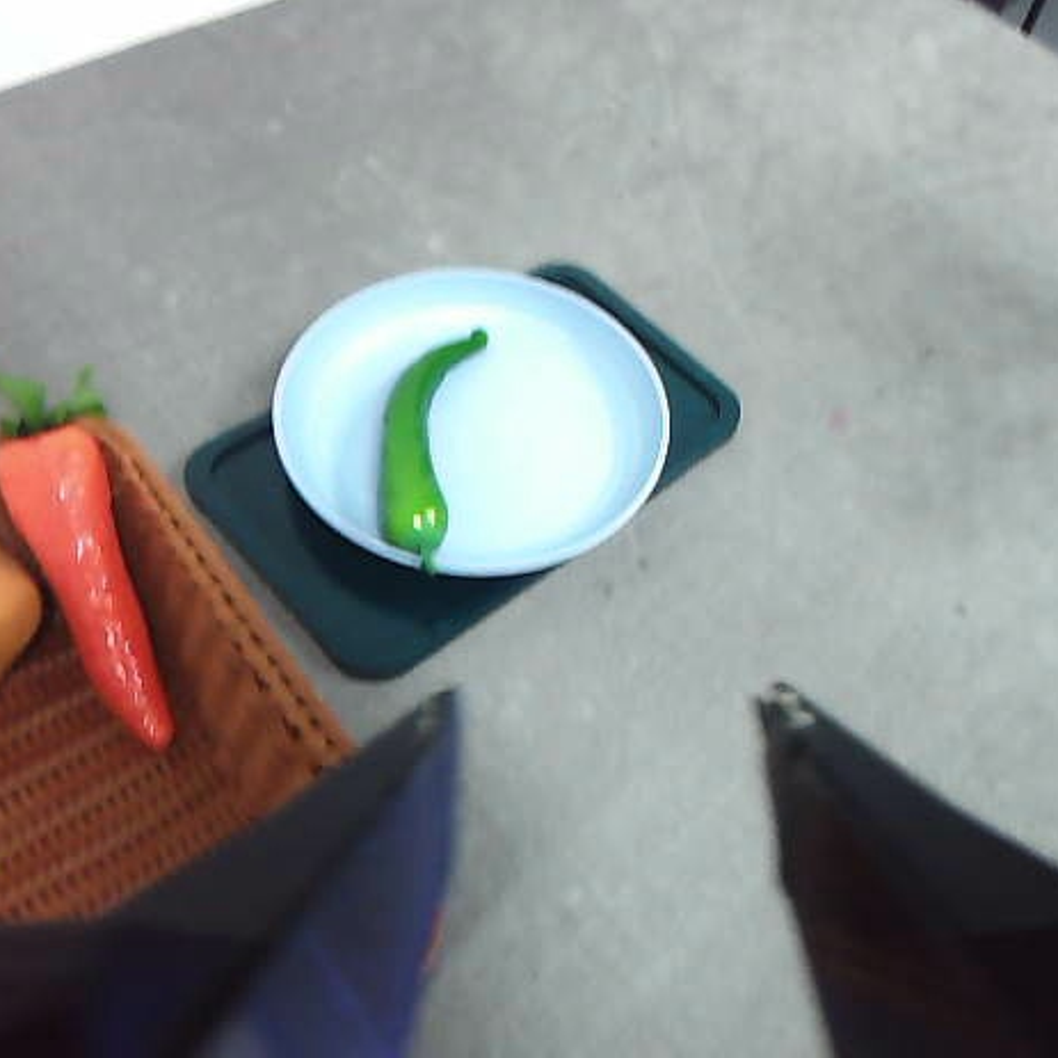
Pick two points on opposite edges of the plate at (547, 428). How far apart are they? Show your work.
Actual span ≈ 20.2 cm
Opposite edges: (273, 421), (668, 421)
Span in pixels = 668 - 273 = 395 px
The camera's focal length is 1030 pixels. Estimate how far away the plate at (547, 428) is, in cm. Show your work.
Distance = focal length × actual span / span in pixels = 1030 × 20.2 / 395 = 52.7 cm
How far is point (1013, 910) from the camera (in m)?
0.079
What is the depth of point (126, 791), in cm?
41.9
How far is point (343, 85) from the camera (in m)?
0.723
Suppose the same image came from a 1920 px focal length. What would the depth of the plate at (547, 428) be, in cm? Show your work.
Distance = focal length × actual span / span in pixels = 1920 × 20.2 / 395 = 98.2 cm
